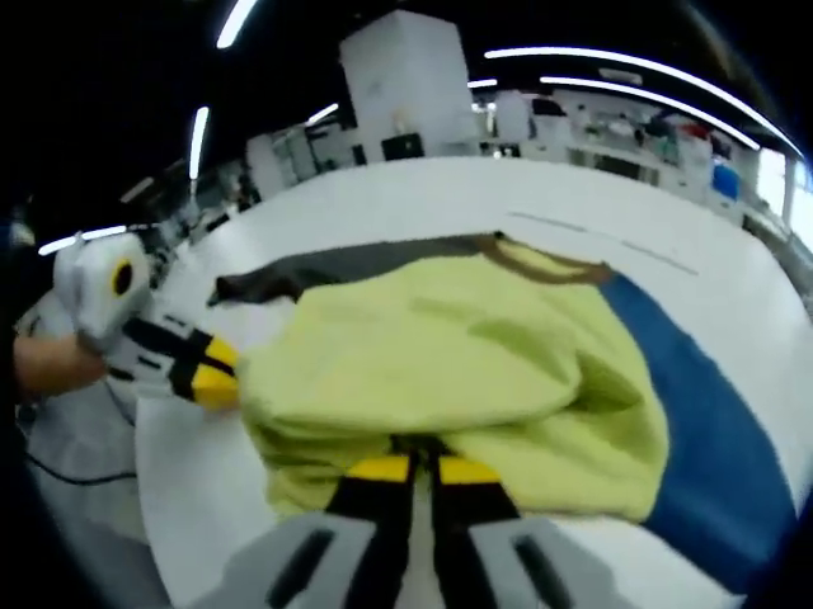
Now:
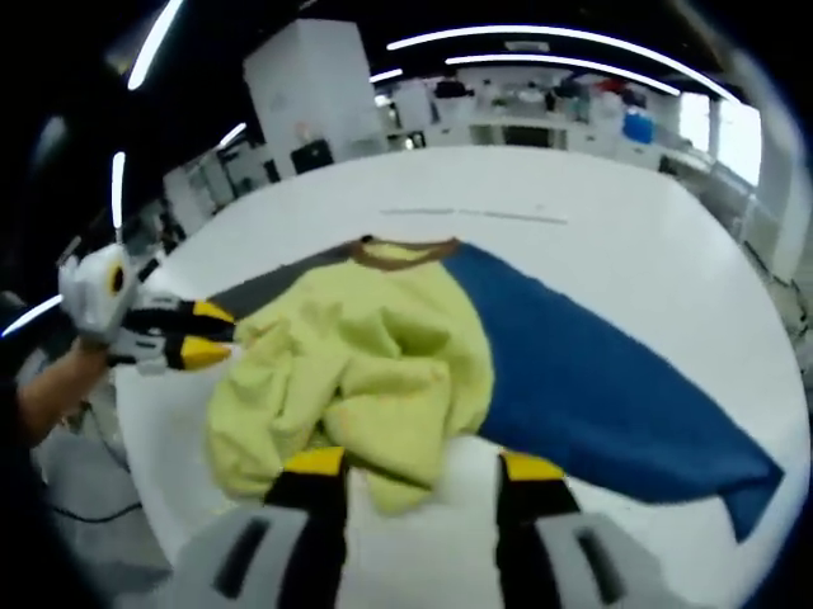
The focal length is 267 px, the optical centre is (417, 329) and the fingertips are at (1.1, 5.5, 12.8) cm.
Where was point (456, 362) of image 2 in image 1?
[623, 419]
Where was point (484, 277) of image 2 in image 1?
[643, 318]
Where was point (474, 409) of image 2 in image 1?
[642, 488]
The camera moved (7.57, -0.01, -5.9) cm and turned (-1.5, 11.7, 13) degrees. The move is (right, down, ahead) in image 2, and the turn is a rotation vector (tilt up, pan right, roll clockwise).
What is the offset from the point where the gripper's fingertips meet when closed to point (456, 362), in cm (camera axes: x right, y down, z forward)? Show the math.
In image 1: (623, 419)
Lens distortion: too large to triangulate
Depth ≈ 18.0 cm
Right of the camera = (x - centre x) * depth / focal length = (456 - 417) * 18.0 / 267 = 2.6 cm
Down from the camera = (y - centre y) * depth / focal length = (362 - 329) * 18.0 / 267 = 2.2 cm
From the fingertips = (right, down, depth) - fingertips = (2.6, 2.2, 18.0) - (1.1, 5.5, 12.8) = (1.5, -3.3, 5.2) cm
Between the fingers? no
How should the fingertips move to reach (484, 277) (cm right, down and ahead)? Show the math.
In image 1: (643, 318)
Lens distortion: too large to triangulate
Depth ≈ 24.9 cm
Right of the camera ≈ 6.5 cm
Down from the camera ≈ -5.1 cm
From the fingertips = (right, down, depth) - fingertips = (6.5, -5.1, 24.9) - (1.1, 5.5, 12.8) = (5.4, -10.6, 12.1) cm
Between the fingers? no
